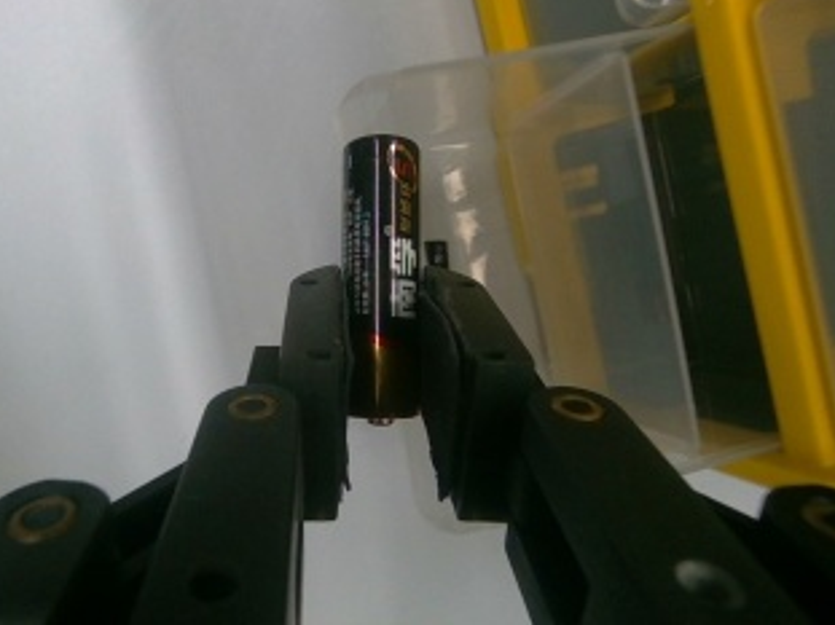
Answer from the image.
the black battery max extent: 0.051 m.
the yellow organizer observed depth: 0.148 m.
grip width for the black battery: 0.013 m.
direct distance the yellow organizer located at x=763, y=250–the black battery located at x=379, y=266: 0.111 m.
